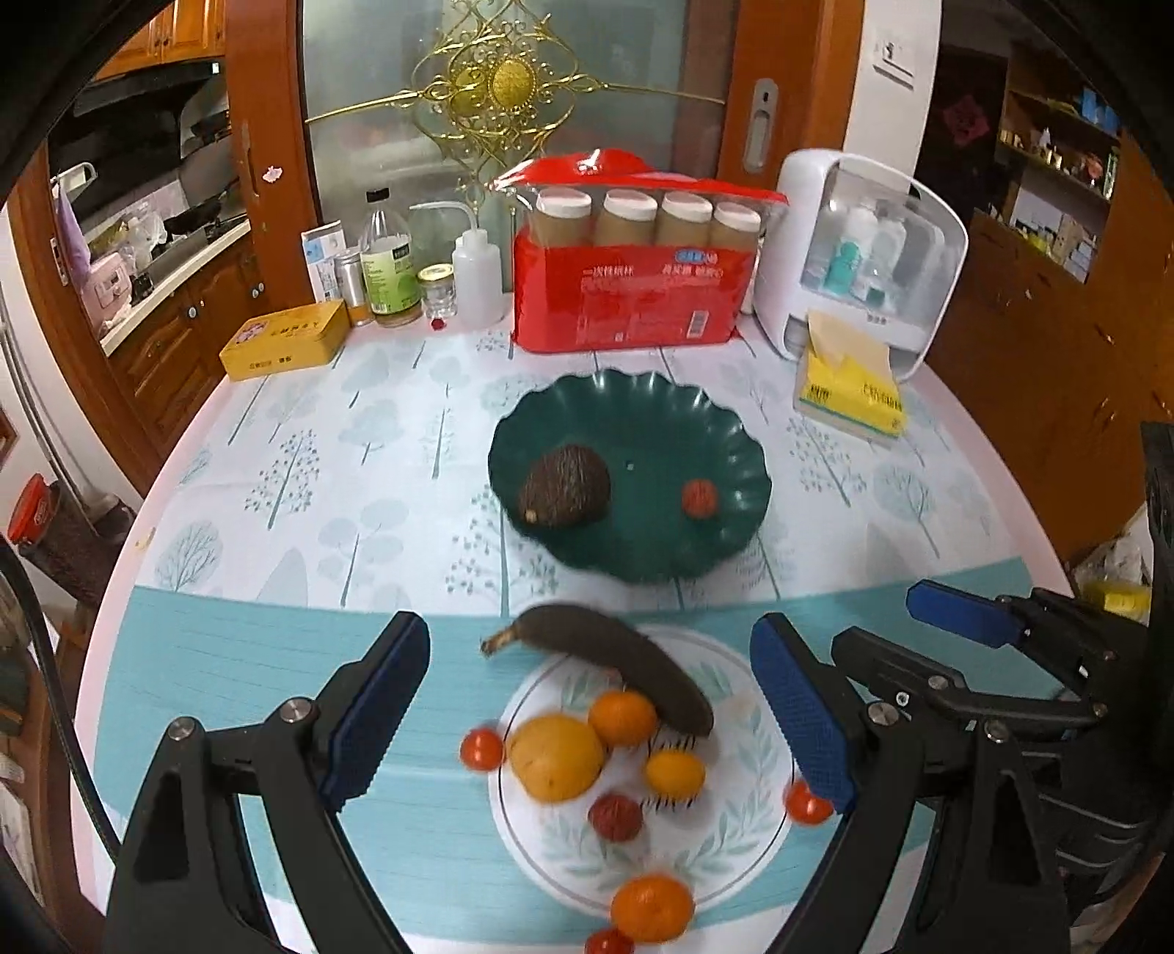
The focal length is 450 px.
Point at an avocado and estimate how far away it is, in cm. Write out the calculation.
Position in the image: (566, 489)
Edges: (522, 486), (610, 486)
Size in pixels = 610 - 522 = 88 px
Actual size ≈ 6.5 cm
Depth = focal length * actual size / size in pixels = 450 * 6.5 / 88 = 33.2 cm
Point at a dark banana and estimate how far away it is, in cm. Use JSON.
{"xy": [623, 661], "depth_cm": 26.4}
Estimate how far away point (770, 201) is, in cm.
40.6
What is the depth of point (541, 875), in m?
0.197
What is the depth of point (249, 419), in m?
0.435
